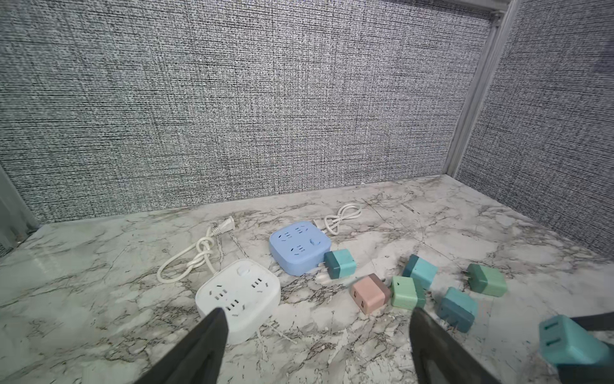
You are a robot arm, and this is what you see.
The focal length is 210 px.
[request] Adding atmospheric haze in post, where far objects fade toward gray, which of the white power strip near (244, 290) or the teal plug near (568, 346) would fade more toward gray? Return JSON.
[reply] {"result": "the white power strip"}
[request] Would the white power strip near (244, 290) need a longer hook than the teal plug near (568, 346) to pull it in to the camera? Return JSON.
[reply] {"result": "yes"}
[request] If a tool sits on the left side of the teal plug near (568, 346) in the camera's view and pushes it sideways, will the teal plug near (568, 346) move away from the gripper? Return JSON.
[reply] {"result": "yes"}
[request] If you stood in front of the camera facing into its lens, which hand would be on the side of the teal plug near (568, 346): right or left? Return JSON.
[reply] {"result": "left"}
